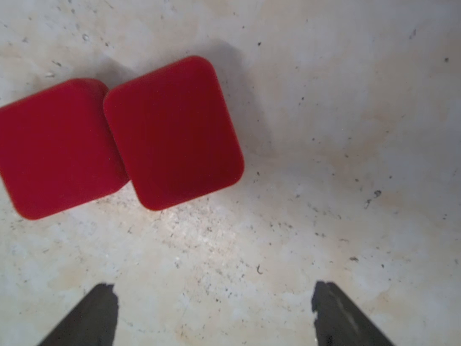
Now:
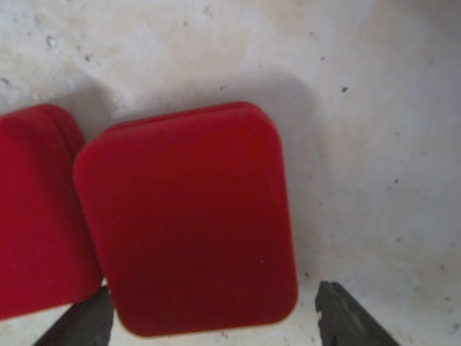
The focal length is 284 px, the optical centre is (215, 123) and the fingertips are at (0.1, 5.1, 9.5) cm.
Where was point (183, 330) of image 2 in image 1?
[178, 201]
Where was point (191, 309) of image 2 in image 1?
[179, 184]
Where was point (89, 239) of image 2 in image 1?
[114, 150]
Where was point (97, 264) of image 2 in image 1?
[121, 164]
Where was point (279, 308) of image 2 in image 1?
[233, 176]
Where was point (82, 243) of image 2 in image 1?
[110, 151]
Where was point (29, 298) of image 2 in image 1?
[82, 189]
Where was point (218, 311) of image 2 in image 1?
[196, 183]
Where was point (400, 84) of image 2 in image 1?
[292, 36]
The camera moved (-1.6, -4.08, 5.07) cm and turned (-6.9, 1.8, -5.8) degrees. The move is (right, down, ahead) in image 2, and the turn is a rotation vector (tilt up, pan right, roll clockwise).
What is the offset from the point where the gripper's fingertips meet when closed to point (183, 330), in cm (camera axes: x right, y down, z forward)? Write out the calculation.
In image 1: (178, 201)
Lens distortion: small
With the camera's turn undone = (178, 201) rotated by (6.9, -1.8, 5.8) degrees = (164, 161)
Shift in y = 161 − 330 = -169 px
Pixels from centre = 161 − 123 = 38 px
Depth = (focal length × move down − pixels from centre × move ahead) ÷ shift = (284 × (-4.08) − 38 × 5.07) ÷ (-169) = (-1158.72 − 192.66) ÷ (-169) = -1351.38 ÷ (-169) = 8.0 cm
Right of the camera ≈ -0.9 cm
Down from the camera ≈ 5.4 cm
From the fingertips = (right, down, depth) − fingertips = (-0.9, 5.4, 8.0) − (0.1, 5.1, 9.5) = (-1.0, 0.3, -1.5) cm
Between the fingers? yes
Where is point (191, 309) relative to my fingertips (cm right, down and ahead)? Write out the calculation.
In image 1: (179, 184)
Lens distortion: small
With the camera's turn undone = (179, 184) rotated by (6.9, -1.8, 5.8) degrees = (166, 145)
Shift in y = 145 − 309 = -164 px
Pixels from centre = 145 − 123 = 22 px
Depth = (focal length × move down − pixels from centre × move ahead) ÷ shift = (284 × (-4.08) − 22 × 5.07) ÷ (-164) = (-1158.72 − 111.54) ÷ (-164) = -1270.26 ÷ (-164) = 7.7 cm
Right of the camera ≈ -0.7 cm
Down from the camera ≈ 4.7 cm
From the fingertips = (right, down, depth) − fingertips = (-0.7, 4.7, 7.7) − (0.1, 5.1, 9.5) = (-0.8, -0.4, -1.8) cm
Between the fingers? maybe
